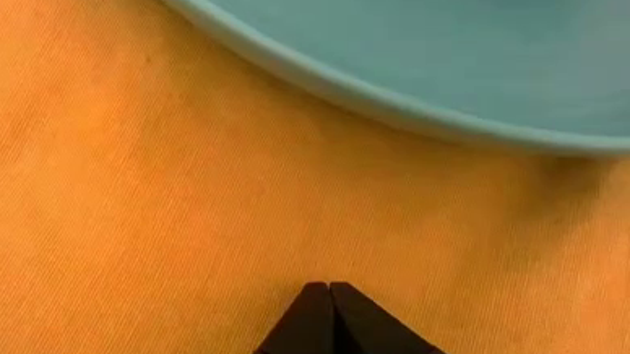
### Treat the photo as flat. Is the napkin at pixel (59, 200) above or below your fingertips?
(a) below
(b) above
b

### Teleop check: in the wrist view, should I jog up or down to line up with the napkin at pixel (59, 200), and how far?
20 mm up

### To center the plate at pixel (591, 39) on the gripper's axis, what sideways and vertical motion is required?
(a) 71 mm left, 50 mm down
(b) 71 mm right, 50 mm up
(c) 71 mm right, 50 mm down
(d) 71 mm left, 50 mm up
b

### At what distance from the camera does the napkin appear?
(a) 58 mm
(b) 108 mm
b

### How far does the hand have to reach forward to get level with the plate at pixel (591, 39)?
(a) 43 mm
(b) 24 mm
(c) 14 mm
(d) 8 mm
a

